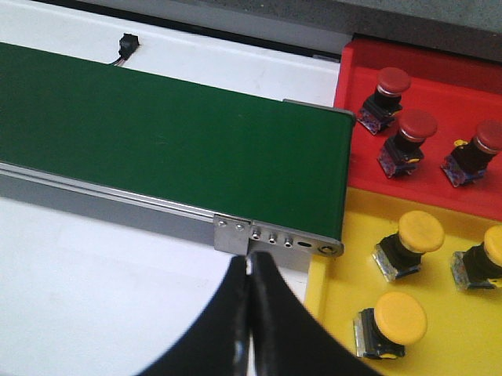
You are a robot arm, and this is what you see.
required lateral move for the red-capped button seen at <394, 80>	right
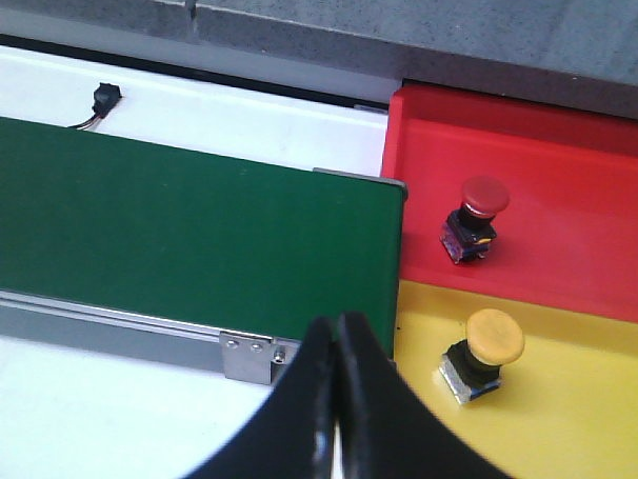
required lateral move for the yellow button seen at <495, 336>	right
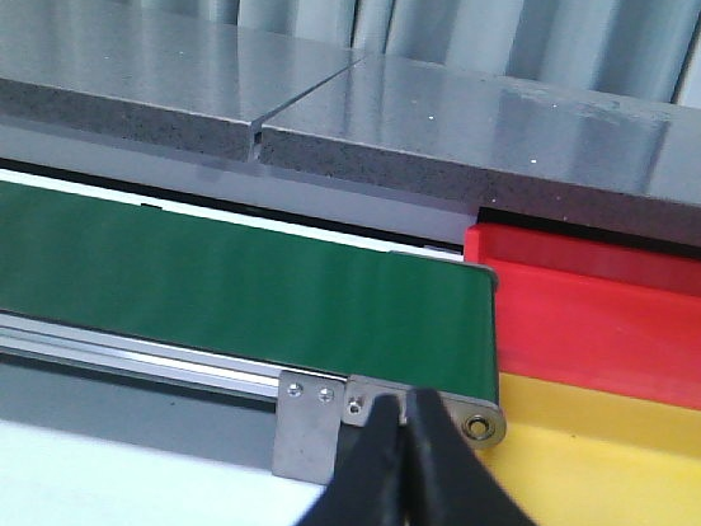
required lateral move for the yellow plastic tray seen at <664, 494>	right
